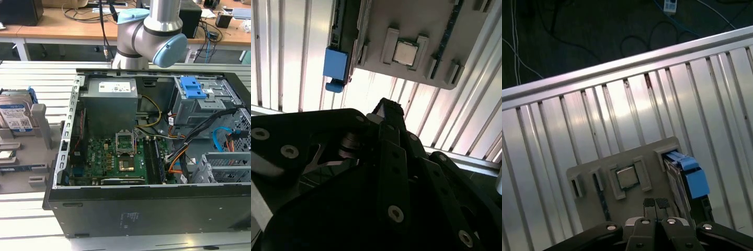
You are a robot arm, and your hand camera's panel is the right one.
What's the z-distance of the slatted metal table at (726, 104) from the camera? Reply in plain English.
Looking through the camera, the slatted metal table at (726, 104) is about 14.8 in away.
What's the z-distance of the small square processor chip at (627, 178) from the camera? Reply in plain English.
Looking through the camera, the small square processor chip at (627, 178) is about 14.0 in away.
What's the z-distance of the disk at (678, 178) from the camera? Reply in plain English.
Looking through the camera, the disk at (678, 178) is about 9.1 in away.
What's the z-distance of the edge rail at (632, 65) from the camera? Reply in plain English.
Looking through the camera, the edge rail at (632, 65) is about 15.1 in away.
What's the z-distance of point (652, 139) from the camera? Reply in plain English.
Looking through the camera, point (652, 139) is about 14.8 in away.
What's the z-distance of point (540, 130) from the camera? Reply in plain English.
Looking through the camera, point (540, 130) is about 15.1 in away.
